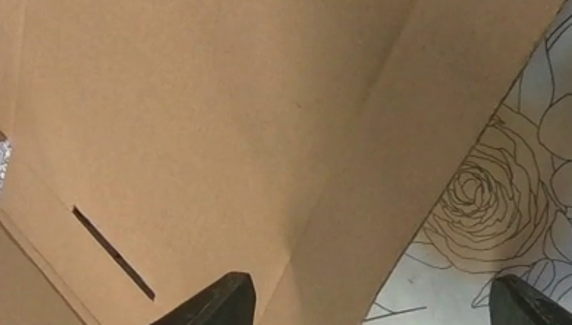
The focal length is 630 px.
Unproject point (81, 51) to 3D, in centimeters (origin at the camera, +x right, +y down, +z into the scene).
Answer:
(-6.6, -3.6, 22.1)

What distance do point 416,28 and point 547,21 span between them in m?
0.030

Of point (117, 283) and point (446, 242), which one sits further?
point (117, 283)

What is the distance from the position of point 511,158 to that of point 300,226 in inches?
2.63

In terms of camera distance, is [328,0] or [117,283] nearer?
[328,0]

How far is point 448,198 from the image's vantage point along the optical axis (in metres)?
0.148

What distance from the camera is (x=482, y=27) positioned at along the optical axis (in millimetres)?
132

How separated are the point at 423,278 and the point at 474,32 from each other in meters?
0.063

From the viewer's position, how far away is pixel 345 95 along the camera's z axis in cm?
15.9

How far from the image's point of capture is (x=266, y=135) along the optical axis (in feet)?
0.588

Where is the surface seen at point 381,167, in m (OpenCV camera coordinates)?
(0.024, 0.001, 0.159)

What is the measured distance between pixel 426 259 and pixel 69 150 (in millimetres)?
143

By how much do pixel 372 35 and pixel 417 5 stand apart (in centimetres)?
1.4

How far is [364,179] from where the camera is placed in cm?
16.3

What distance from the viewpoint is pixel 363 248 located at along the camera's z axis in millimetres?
169

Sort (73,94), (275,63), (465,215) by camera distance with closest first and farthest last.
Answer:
(465,215)
(275,63)
(73,94)

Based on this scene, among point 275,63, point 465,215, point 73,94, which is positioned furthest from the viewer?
point 73,94

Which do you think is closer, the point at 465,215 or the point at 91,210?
the point at 465,215

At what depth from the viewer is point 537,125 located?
130 millimetres

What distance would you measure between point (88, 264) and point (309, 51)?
137mm

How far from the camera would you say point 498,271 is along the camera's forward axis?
14.5cm

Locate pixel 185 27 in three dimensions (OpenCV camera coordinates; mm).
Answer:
(-28, -38, 188)

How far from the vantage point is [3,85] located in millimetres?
257
